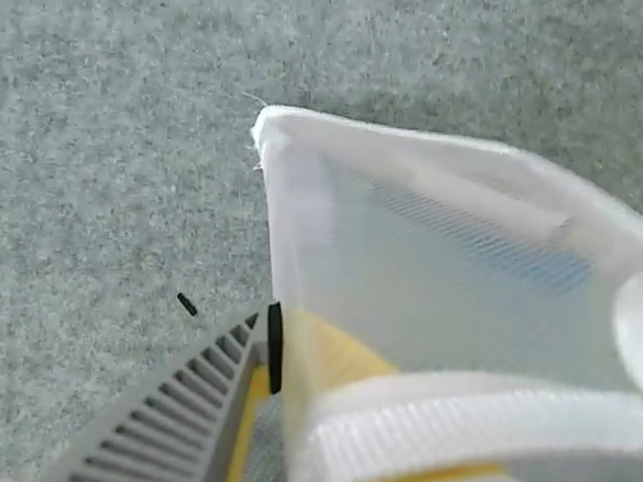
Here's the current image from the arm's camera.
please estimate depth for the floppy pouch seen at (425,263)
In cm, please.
The floppy pouch seen at (425,263) sits about 25.2cm away.
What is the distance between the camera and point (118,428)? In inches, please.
About 3.5in.
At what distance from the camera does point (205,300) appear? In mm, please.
279mm.
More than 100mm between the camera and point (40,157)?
Yes.
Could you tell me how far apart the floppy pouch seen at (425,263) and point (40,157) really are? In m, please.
0.180m
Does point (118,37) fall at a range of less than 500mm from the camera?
Yes.
